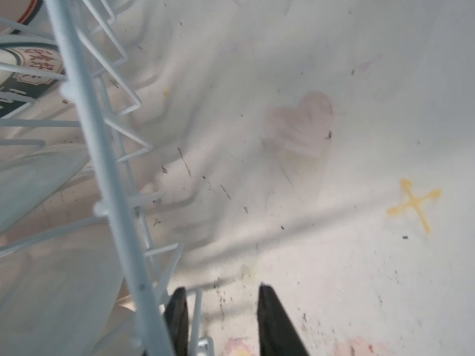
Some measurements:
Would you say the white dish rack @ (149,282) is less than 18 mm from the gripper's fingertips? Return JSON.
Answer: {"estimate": false}
